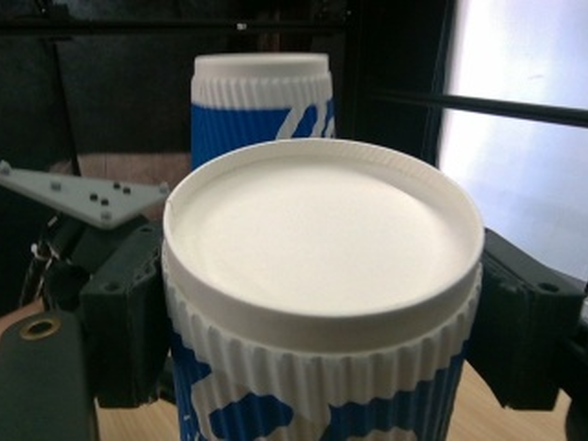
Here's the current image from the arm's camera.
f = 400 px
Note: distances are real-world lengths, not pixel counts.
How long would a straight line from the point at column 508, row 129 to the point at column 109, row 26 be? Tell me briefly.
Around 1.51 m, point to point.
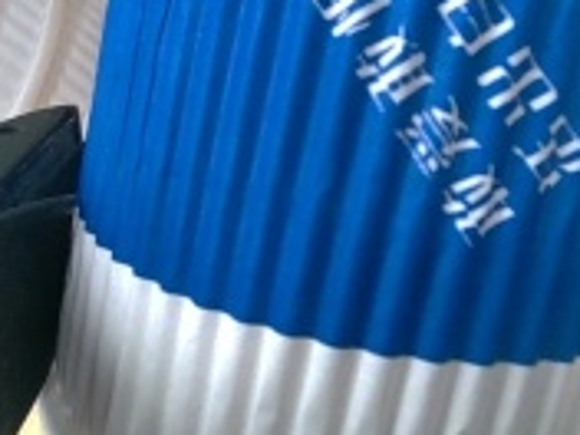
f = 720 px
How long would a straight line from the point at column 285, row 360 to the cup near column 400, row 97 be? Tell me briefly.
Around 0.02 m, point to point.
